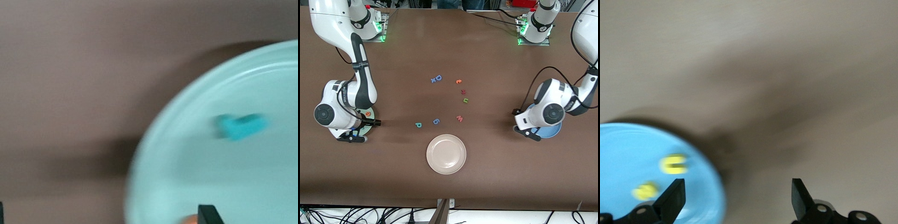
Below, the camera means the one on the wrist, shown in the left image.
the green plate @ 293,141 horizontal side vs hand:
right
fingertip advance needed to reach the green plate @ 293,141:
4.5 cm
